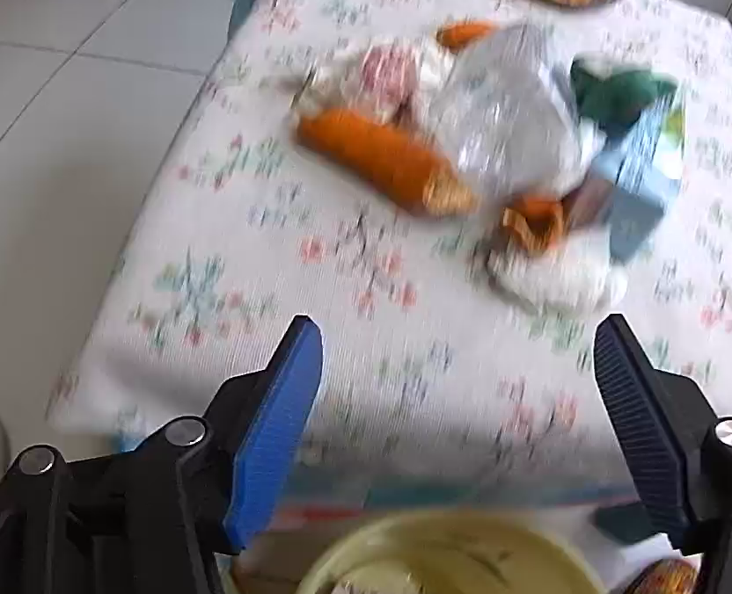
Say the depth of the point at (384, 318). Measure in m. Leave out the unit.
0.220

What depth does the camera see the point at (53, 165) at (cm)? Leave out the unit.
78.5

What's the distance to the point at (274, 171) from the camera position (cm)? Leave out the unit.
25.6

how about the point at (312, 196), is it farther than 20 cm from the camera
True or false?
True

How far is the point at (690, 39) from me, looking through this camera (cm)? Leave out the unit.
43.3

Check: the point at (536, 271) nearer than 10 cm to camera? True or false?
False

